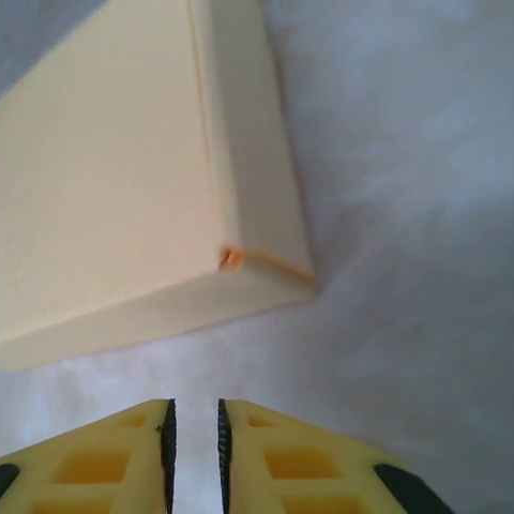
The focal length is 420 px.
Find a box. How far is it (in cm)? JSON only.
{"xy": [120, 208], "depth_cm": 10.9}
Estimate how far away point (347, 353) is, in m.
0.109
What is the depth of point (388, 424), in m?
0.100
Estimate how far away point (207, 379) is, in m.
0.133
